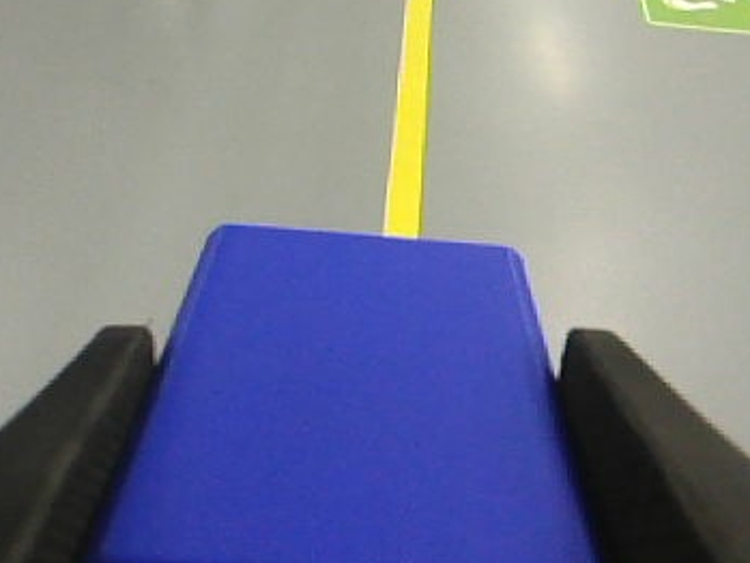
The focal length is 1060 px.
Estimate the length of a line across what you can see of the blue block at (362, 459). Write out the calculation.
True size ≈ 5.0 cm
Endpoints: (132, 459), (566, 459)
Size in pixels = 566 - 132 = 434 px
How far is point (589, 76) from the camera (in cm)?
207.2
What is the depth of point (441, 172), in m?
1.791
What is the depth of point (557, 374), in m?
0.136
